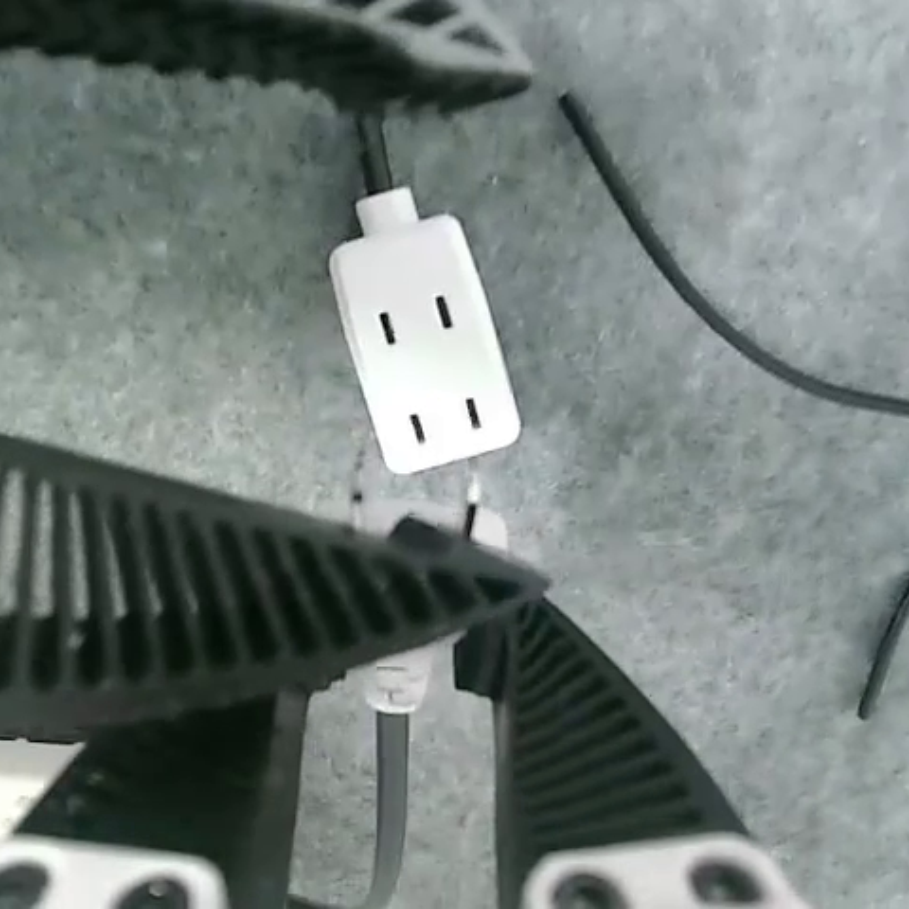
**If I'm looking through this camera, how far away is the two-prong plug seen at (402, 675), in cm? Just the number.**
11.9

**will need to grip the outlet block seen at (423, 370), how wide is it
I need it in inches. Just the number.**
1.2

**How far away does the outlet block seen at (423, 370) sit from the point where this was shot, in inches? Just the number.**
6.9

